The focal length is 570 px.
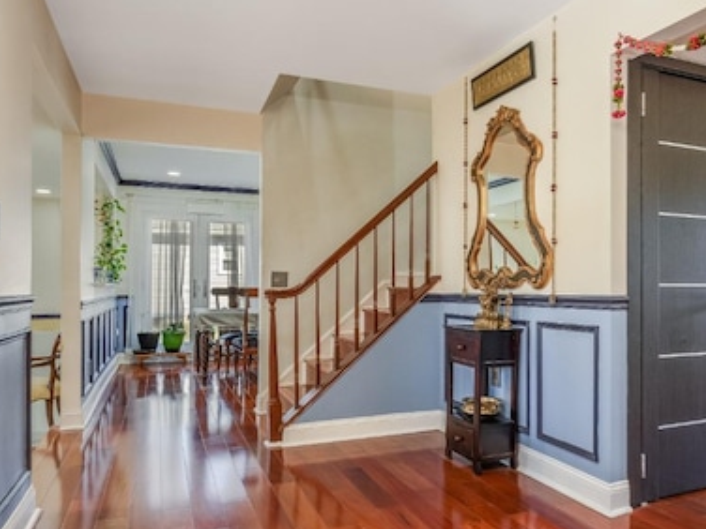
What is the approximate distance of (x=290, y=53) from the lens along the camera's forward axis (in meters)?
3.73

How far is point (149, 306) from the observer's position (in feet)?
29.8

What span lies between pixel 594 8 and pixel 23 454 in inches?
134

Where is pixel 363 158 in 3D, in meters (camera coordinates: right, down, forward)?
(0.12, -0.90, 4.91)

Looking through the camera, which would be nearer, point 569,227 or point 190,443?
point 569,227

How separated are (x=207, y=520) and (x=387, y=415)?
1.75 meters

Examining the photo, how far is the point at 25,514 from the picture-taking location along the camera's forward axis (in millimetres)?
2683

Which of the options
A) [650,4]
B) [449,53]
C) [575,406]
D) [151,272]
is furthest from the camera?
[151,272]

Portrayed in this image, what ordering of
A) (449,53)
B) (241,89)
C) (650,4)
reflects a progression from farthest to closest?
(241,89)
(449,53)
(650,4)

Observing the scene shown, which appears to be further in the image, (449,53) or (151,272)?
(151,272)

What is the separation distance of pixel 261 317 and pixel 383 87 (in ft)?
7.02

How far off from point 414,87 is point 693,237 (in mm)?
2329

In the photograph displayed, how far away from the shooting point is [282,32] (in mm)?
3453

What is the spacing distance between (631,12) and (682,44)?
0.28 m

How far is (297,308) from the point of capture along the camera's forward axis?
4.29m

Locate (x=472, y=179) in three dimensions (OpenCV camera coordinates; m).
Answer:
(0.84, -0.59, 3.84)

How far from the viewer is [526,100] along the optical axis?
326 centimetres

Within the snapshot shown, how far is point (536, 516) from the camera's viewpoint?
254cm

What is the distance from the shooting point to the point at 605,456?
102 inches

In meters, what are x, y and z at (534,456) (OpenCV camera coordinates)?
(1.05, 1.11, 3.11)

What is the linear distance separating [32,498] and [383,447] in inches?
77.0

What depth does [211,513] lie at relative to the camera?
9.19 feet

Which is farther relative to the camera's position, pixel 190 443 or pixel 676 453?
pixel 190 443
